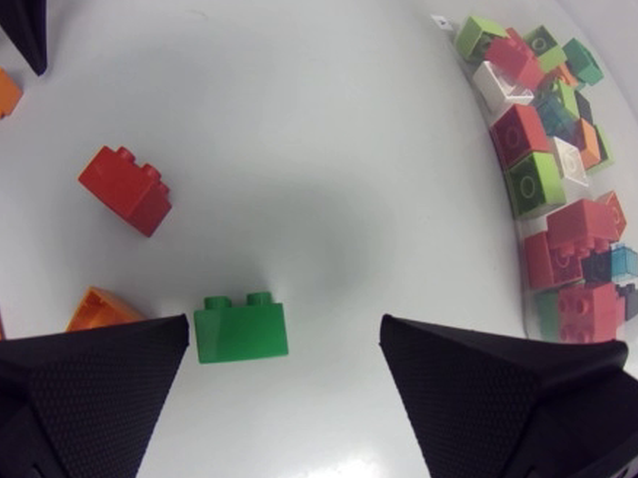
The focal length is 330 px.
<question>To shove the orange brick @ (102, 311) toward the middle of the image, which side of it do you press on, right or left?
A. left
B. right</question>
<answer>A</answer>
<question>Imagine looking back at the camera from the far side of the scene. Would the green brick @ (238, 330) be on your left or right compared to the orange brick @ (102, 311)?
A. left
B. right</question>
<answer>A</answer>
